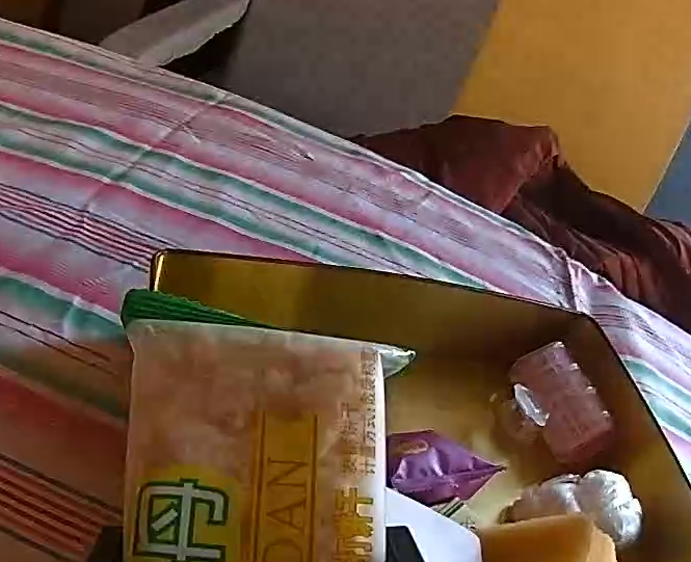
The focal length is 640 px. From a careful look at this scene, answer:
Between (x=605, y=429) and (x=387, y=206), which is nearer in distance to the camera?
(x=605, y=429)

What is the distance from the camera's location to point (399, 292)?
13.65 inches

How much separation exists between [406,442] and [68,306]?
18.6cm

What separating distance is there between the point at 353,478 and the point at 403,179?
0.471m

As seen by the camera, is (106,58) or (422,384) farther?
(106,58)

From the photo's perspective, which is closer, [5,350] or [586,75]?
[5,350]

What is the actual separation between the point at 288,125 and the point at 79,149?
7.97 inches

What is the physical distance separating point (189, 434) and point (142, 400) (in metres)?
0.011

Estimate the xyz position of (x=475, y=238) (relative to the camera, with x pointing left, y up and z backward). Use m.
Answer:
(-0.108, 0.037, -0.525)

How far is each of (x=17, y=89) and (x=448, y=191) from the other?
15.52 inches

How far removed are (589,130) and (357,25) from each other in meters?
0.414

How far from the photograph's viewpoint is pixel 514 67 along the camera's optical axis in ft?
3.221

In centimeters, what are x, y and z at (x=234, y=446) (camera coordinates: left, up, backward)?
(2.0, -2.9, -11.0)

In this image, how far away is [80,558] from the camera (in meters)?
0.211

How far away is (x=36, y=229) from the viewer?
35.1cm

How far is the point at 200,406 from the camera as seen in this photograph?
0.112 metres

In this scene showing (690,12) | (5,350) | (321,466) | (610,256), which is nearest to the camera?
(321,466)

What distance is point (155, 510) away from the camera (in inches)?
3.99

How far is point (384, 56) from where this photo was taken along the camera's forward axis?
3.295 ft

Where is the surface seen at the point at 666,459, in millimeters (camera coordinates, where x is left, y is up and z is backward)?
(-181, -91, -312)

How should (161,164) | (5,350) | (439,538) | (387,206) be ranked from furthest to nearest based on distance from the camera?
(387,206), (161,164), (5,350), (439,538)

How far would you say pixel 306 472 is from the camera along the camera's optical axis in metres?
0.110

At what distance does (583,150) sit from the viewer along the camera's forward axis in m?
1.014
